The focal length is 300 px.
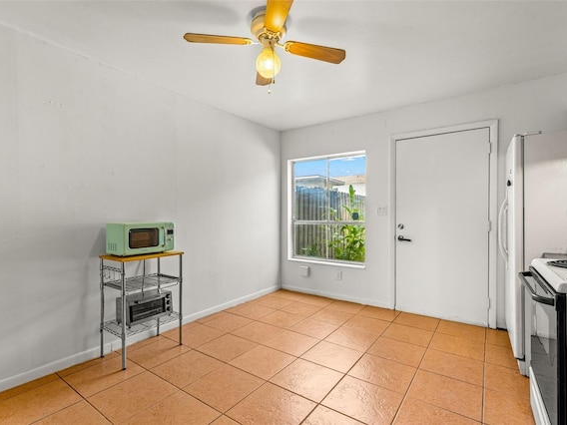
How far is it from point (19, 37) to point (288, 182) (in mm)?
3266

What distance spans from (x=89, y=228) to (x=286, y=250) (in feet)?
8.97

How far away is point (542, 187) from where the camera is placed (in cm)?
217

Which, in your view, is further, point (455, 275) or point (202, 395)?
point (455, 275)

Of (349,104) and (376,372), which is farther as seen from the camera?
(349,104)

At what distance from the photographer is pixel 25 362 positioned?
7.08ft

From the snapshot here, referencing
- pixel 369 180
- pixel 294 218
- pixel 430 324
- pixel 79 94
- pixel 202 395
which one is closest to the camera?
pixel 202 395

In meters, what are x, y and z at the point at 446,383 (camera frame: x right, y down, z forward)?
(1.15, 1.20, 2.14)

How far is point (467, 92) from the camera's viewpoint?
3173 millimetres

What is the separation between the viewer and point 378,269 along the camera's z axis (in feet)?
12.5

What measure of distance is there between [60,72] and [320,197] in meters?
3.25

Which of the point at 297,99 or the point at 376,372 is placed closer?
the point at 376,372

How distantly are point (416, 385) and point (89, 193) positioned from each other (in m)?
2.91

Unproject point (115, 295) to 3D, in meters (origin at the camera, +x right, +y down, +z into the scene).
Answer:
(-1.48, 0.73, 2.68)

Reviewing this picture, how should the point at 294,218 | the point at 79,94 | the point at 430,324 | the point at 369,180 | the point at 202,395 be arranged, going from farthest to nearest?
the point at 294,218 > the point at 369,180 > the point at 430,324 > the point at 79,94 > the point at 202,395

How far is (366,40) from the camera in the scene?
88.0 inches

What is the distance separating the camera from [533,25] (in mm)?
2054

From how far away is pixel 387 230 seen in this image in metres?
3.73

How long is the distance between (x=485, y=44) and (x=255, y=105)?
7.35ft

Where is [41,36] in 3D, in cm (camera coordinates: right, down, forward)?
(-175, -128, 220)

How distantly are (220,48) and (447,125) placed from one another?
8.20 ft

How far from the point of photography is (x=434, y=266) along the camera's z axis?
11.2 feet

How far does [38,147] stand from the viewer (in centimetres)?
224
